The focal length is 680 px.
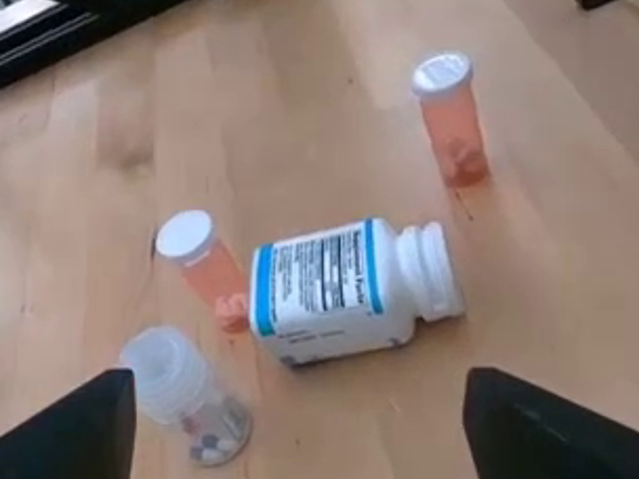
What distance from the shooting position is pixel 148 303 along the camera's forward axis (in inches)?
14.15

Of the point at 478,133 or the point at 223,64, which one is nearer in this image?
the point at 478,133

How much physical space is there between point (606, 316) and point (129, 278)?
24.3 cm

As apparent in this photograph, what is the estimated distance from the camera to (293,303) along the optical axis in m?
0.28

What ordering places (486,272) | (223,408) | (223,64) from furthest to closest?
1. (223,64)
2. (486,272)
3. (223,408)

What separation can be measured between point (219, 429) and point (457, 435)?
9.3 centimetres

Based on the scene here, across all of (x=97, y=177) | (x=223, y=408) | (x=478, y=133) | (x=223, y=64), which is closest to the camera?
(x=223, y=408)

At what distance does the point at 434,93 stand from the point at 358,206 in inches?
3.02

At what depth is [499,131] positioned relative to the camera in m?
0.36

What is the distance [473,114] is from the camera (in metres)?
0.32

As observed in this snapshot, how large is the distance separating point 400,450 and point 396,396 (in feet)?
0.08

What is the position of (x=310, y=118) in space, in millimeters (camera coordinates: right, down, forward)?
(-7, -72, 421)

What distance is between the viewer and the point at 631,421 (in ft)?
0.79

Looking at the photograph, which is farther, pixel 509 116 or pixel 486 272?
pixel 509 116

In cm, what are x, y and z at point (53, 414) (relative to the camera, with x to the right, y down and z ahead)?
(-3.4, 2.2, 8.3)

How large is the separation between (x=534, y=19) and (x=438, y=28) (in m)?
0.06

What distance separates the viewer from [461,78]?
0.30 meters

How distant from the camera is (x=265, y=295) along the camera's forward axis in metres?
0.28

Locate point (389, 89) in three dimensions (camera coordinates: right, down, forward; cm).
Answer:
(4.0, -8.7, 41.5)

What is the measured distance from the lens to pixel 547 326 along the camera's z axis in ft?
0.91

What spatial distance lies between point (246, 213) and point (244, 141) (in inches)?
2.58

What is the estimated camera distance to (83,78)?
57.7 cm

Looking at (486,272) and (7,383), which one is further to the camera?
(7,383)
